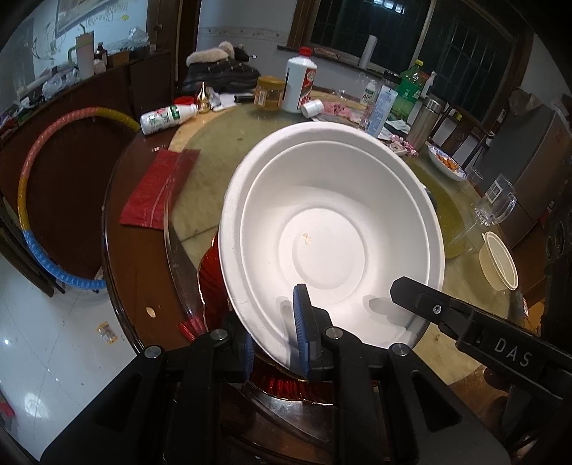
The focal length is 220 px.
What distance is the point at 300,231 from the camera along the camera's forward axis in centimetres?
15.3

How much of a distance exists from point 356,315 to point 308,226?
7.3 centimetres

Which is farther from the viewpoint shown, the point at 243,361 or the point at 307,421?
the point at 307,421

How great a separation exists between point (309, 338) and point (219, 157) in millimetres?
369

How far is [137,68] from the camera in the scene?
0.798 meters

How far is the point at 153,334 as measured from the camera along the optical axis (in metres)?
0.193

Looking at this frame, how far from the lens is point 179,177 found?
1.041ft

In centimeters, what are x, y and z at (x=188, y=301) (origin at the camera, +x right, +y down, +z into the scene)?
(-9.1, 7.1, 21.3)

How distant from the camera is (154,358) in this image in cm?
6.2

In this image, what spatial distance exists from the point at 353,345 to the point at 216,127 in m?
0.474

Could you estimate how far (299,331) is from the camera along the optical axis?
84 millimetres

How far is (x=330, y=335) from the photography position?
0.250 ft

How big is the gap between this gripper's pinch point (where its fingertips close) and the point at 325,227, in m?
0.062

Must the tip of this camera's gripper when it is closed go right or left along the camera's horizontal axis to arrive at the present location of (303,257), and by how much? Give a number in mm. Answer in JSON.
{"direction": "right", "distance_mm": 20}

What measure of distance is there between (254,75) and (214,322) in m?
0.721

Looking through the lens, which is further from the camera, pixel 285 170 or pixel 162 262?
pixel 162 262

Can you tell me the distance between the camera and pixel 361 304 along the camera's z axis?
5.78 inches

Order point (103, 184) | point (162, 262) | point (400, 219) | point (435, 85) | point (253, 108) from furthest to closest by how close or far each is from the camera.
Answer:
point (435, 85) > point (103, 184) > point (253, 108) > point (162, 262) > point (400, 219)

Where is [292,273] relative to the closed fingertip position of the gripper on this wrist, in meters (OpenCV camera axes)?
(0.012, -0.009, 0.014)

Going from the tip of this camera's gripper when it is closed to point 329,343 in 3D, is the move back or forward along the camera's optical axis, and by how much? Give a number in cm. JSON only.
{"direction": "back", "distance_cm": 5.8}

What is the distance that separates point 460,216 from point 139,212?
0.677 meters

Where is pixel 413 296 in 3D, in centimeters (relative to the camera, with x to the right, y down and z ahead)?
(8.5, 3.8, 11.2)

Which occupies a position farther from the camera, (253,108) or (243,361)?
(253,108)

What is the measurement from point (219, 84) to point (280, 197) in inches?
23.79

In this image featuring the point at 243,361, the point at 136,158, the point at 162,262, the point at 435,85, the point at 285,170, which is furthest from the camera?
the point at 435,85

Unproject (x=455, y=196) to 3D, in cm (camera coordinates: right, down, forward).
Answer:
(55.4, -11.5, 50.3)

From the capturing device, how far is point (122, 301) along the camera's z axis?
204 millimetres
